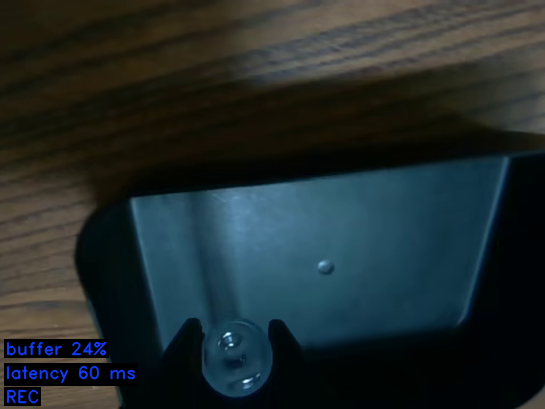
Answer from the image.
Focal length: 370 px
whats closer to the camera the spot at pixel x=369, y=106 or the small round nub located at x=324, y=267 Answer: The spot at pixel x=369, y=106, by the look of it.
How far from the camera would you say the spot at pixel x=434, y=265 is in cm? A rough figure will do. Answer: Around 19 cm.
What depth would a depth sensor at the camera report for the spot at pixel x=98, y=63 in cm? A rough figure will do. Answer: Roughly 12 cm from the viewpoint.
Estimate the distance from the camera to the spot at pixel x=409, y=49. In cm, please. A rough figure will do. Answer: The spot at pixel x=409, y=49 sits about 14 cm away.
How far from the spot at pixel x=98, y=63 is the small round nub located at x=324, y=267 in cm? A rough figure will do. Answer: Close to 13 cm.
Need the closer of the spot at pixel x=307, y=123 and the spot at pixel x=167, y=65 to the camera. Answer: Should be the spot at pixel x=167, y=65.
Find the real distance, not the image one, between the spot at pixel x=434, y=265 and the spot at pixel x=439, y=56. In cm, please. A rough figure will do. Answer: I'd say 10 cm.
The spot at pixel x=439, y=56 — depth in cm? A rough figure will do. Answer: That's 15 cm.
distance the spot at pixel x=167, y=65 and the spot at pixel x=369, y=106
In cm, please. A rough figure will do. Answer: Estimated: 8 cm.
